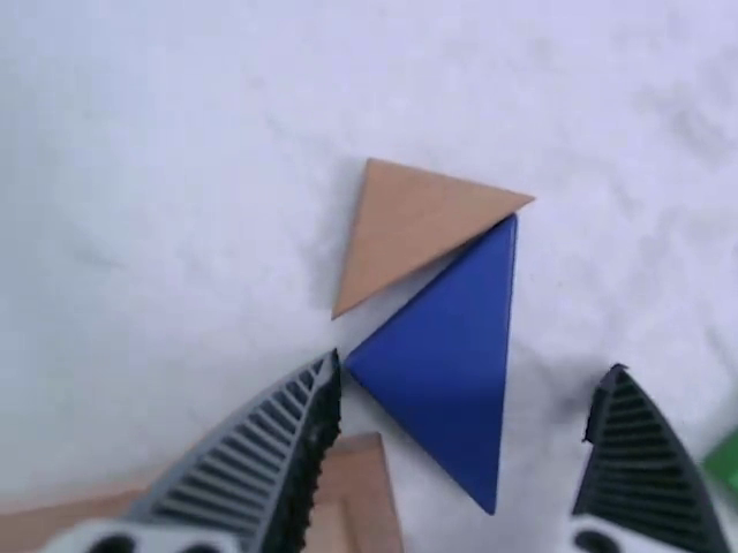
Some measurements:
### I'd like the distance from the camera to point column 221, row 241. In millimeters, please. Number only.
128

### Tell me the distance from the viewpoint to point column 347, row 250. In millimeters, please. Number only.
124

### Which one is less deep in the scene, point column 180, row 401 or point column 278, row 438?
point column 278, row 438

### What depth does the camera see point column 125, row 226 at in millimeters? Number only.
130

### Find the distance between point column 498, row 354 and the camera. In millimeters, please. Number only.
112

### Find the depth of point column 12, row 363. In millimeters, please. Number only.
132

